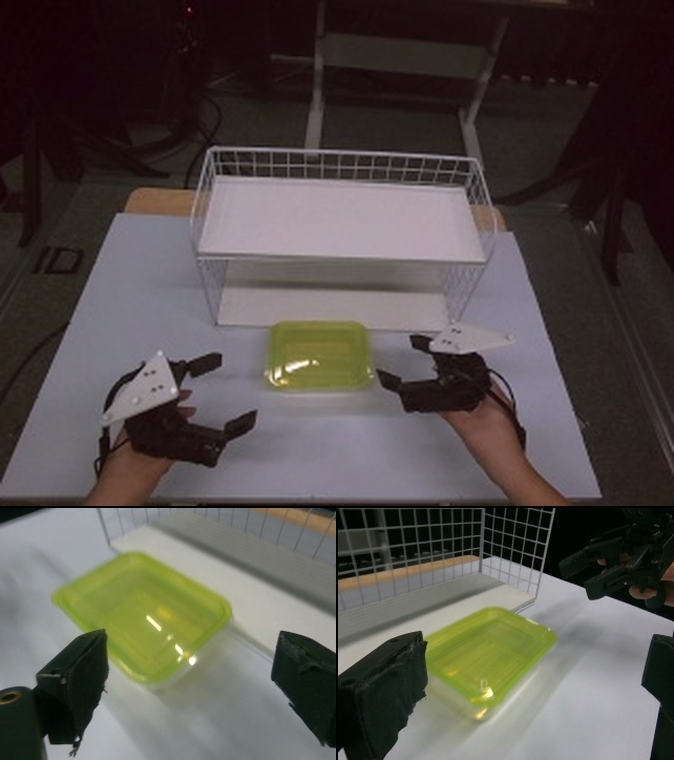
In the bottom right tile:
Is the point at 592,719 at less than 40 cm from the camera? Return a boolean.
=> True
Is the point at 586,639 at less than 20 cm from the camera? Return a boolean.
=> False
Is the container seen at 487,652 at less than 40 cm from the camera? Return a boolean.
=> True
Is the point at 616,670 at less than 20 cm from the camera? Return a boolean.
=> False
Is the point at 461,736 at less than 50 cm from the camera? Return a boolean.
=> True
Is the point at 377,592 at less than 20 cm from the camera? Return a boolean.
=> False
